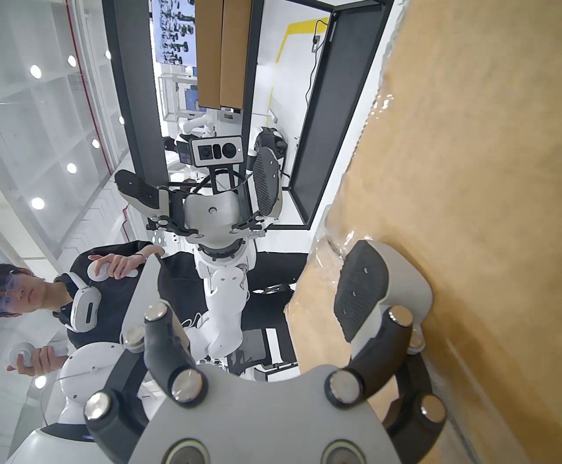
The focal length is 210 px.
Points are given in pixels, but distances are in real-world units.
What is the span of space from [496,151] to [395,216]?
4.3 cm

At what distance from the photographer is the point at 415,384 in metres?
0.070

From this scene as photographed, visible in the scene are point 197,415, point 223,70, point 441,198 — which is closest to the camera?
point 197,415

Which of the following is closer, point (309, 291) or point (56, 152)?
point (309, 291)

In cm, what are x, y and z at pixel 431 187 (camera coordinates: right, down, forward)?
(6.4, -2.0, 8.2)

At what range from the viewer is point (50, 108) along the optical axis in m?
3.170

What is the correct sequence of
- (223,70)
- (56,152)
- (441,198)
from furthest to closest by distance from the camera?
(56,152) > (223,70) > (441,198)

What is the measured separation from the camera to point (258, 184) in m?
0.188

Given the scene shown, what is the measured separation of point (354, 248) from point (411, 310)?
3.6cm

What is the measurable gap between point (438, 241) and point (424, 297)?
0.075ft

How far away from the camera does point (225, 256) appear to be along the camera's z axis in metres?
0.292

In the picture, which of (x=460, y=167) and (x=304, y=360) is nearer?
(x=460, y=167)

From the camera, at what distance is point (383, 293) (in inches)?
3.04

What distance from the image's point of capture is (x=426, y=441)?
0.054 metres

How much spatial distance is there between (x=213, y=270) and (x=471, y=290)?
1.055 feet

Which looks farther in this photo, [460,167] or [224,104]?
[224,104]

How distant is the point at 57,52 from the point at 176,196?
17.737ft

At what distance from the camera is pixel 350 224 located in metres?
0.124

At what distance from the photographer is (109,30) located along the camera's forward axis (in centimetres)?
41.0

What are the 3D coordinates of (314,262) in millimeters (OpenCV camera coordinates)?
(32, 22, 164)

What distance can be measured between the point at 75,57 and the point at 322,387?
5867 millimetres

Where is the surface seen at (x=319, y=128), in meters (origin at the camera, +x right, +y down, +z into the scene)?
(0.188, -0.432, 0.830)

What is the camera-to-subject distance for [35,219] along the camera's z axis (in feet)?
10.390
